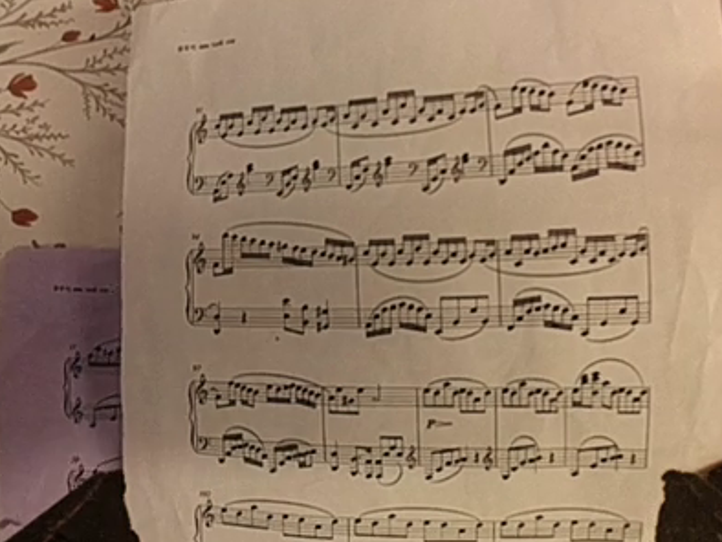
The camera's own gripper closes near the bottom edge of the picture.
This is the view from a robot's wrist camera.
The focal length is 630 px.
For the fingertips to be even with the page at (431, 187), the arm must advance 10.6 cm.
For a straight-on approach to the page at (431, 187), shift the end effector 1.1 cm right and 1.2 cm up.
